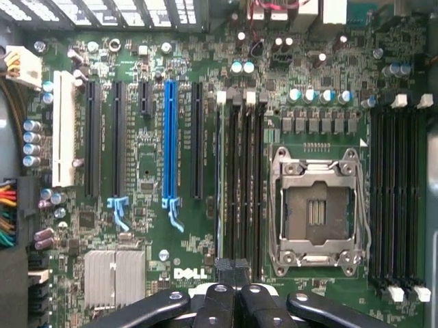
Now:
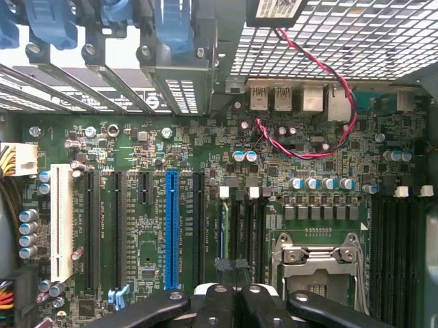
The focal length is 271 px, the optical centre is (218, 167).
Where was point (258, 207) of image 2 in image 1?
[256, 119]
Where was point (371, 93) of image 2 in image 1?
[368, 5]
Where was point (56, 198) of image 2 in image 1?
[58, 106]
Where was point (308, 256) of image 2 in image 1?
[306, 169]
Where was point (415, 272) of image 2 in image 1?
[416, 189]
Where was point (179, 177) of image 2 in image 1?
[178, 89]
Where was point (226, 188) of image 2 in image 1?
[224, 93]
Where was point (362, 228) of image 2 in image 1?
[361, 144]
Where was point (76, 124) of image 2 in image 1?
[79, 39]
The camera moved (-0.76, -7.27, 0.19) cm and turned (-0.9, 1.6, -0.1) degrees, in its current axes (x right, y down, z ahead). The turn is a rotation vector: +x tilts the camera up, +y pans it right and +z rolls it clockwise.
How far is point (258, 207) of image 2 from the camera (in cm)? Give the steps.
In image 1: (256, 119)
Lens distortion: small
Without the rotation = (256, 119) rotated by (0.9, -1.6, 0.1) degrees = (248, 115)
Disparity in y = 115 - 207 = -92 px
Pixels from centre = 115 - 167 = -52 px
Depth = (focal length * move down - pixels from centre * move ahead) / disparity = (271 * (-7.27) - (-52) * 0.19) / (-92) = (-1970.17 - (-9.88)) / (-92) = -1960.29 / (-92) = 21.3 cm
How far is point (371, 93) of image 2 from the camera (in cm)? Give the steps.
In image 1: (368, 5)
Lens distortion: small
Without the rotation = (368, 5) rotated by (0.9, -1.6, 0.1) degrees = (360, 2)
Disparity in y = 2 - 93 = -91 px
Pixels from centre = 2 - 167 = -165 px
Depth = (focal length * move down - pixels from centre * move ahead) / disparity = (271 * (-7.27) - (-165) * 0.19) / (-91) = (-1970.17 - (-31.35)) / (-91) = -1938.82 / (-91) = 21.3 cm
